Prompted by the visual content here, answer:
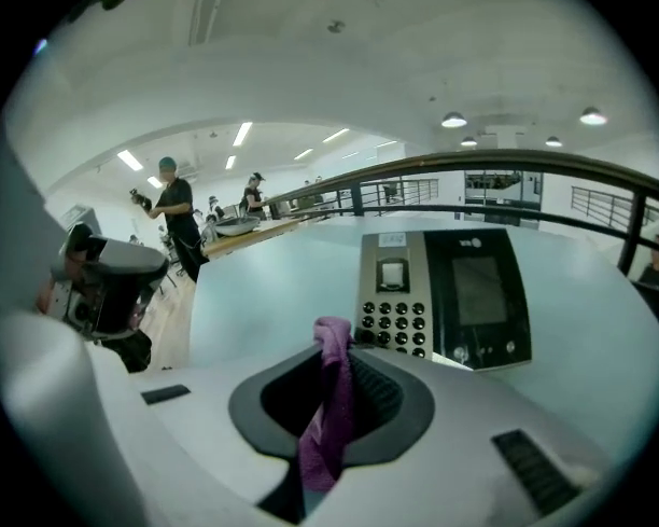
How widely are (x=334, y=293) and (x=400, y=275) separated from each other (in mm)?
149

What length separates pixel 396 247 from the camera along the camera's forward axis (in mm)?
149

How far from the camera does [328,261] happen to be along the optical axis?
39.9 centimetres

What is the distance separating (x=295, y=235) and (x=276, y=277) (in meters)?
0.408

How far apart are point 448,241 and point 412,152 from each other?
609.8 centimetres

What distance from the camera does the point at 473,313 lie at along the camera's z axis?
10.4 cm

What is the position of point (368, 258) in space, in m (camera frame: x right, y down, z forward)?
(0.038, -0.005, 0.154)

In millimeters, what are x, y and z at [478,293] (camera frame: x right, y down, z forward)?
(127, 27, 108)

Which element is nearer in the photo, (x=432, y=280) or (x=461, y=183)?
(x=432, y=280)

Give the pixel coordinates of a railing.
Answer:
[506,160]

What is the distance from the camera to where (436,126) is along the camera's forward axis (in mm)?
3558

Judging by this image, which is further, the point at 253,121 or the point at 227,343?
the point at 253,121

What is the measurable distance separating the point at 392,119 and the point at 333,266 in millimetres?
4390

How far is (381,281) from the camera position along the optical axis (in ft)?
0.464

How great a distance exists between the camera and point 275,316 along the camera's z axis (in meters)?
0.243

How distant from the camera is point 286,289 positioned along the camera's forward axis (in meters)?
0.313

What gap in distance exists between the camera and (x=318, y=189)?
1250mm

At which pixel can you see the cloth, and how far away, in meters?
(333, 408), 0.081 meters

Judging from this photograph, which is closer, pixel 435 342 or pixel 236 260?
pixel 435 342
